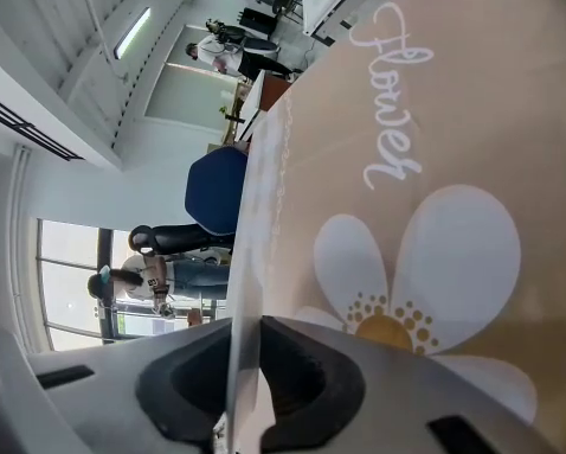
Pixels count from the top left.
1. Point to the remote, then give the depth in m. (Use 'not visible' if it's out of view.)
not visible
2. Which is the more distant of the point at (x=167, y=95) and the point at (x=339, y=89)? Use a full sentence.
In terms of distance to the camera, between the point at (x=167, y=95) and the point at (x=339, y=89) the larger belongs to the point at (x=167, y=95).
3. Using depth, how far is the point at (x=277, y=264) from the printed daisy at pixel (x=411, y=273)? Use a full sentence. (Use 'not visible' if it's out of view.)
The actual distance between the point at (x=277, y=264) and the printed daisy at pixel (x=411, y=273) is close to 0.150 m.
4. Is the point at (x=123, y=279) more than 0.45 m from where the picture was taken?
Yes
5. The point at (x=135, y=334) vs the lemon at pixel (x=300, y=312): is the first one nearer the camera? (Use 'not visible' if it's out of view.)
not visible
